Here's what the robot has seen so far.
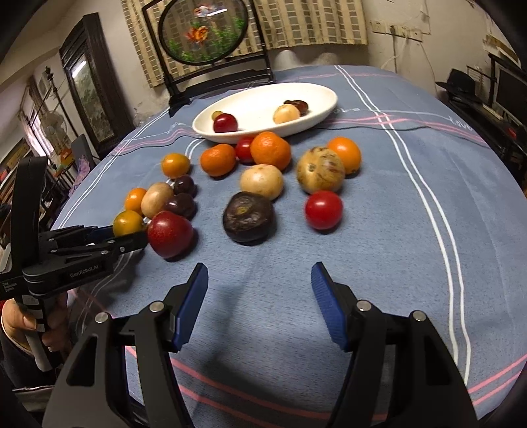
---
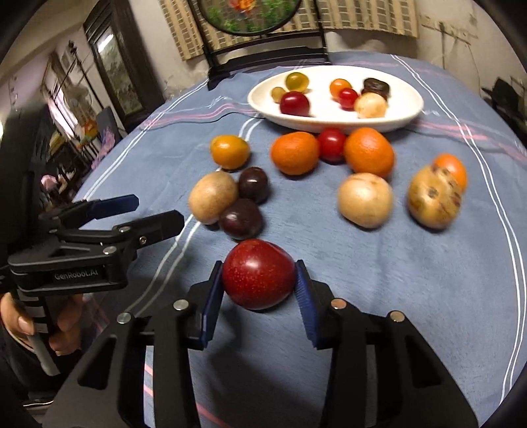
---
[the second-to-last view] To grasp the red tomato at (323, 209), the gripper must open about three centimetres.
